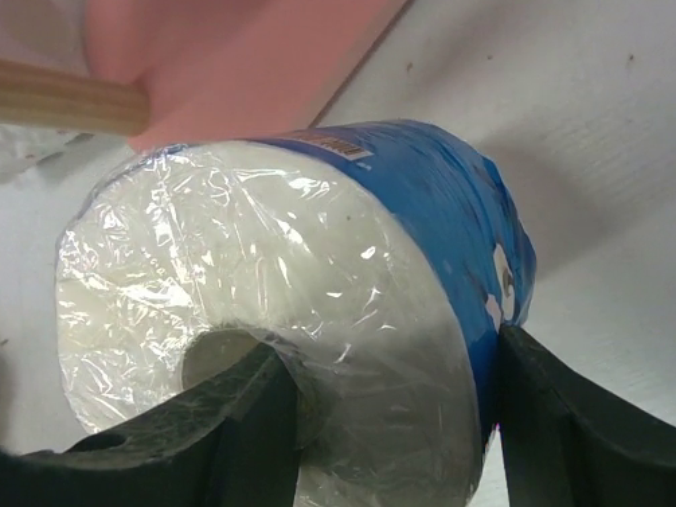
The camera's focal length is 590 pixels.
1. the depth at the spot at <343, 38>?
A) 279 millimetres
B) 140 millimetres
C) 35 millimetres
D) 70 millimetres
A
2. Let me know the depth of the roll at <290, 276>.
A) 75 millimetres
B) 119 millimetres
B
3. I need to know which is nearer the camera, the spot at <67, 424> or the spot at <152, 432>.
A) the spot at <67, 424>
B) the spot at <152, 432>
B
